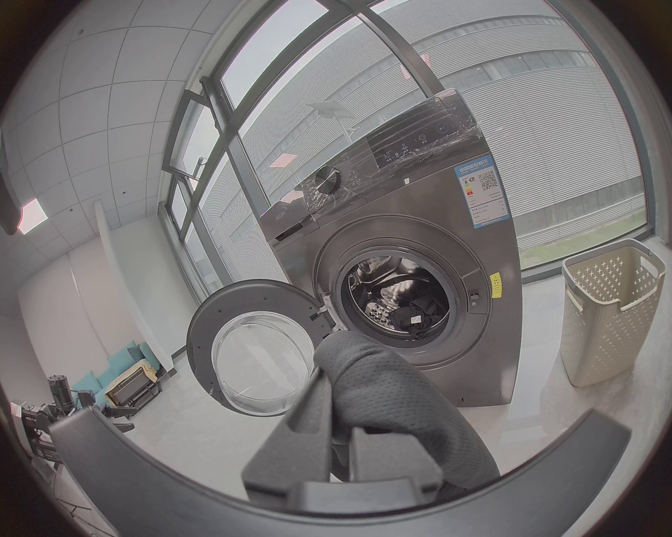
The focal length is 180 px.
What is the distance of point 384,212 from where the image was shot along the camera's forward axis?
341mm

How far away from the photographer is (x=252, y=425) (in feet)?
2.41

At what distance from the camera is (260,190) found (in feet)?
4.80

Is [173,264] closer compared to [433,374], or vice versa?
[433,374]

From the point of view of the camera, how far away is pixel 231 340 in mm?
420

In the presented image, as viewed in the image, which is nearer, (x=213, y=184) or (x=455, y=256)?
(x=455, y=256)

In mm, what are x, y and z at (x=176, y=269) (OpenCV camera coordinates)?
(-3254, 29, 2937)

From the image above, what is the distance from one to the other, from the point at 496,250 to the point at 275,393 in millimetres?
647

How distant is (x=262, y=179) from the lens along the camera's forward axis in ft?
4.85

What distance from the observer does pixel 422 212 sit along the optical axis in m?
0.30

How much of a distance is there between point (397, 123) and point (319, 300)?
1.623 feet

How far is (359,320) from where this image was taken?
557mm

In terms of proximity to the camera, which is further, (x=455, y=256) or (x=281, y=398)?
(x=281, y=398)

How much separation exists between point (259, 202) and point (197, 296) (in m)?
2.88

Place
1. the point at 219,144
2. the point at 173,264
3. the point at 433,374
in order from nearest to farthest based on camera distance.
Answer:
the point at 433,374 → the point at 219,144 → the point at 173,264

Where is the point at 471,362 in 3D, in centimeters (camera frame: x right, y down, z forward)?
(34.5, 24.2, 36.7)

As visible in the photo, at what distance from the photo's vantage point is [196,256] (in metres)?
2.92

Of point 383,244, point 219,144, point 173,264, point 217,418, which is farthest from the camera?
point 173,264

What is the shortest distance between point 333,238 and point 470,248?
0.30 metres

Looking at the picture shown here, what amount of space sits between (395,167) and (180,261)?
4197 millimetres

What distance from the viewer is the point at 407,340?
50.5 cm

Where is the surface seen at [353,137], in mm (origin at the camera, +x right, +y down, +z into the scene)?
(103, -832, 998)

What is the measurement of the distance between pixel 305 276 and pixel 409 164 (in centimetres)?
40.4
